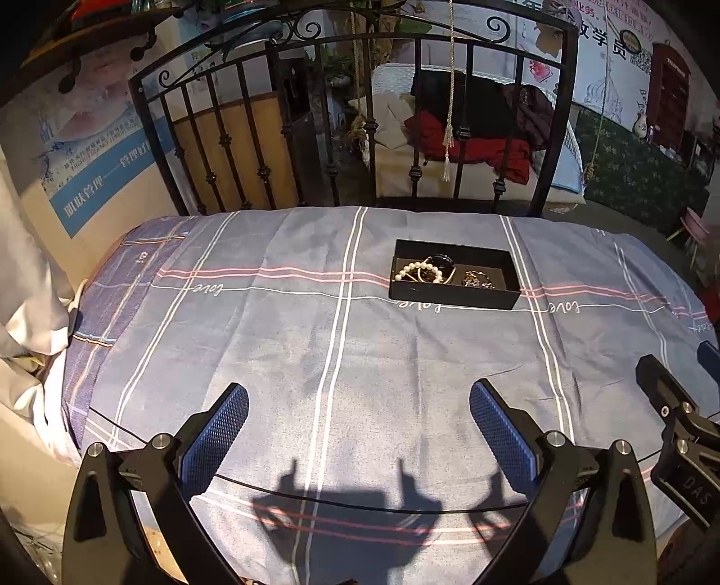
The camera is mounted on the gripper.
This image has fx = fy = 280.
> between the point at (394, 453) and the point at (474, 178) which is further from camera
point at (474, 178)
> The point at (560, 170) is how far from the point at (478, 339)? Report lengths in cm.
115.0
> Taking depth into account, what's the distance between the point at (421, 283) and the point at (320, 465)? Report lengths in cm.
26.9
